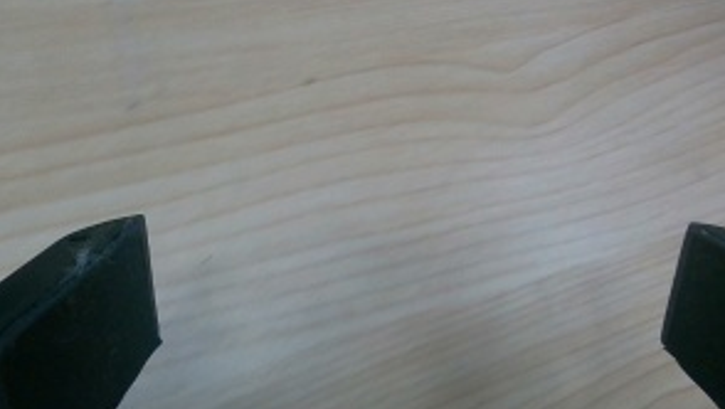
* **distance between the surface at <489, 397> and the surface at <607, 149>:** 89 mm
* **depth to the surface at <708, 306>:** 83 mm
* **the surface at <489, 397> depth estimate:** 120 mm
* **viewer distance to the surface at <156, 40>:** 184 mm
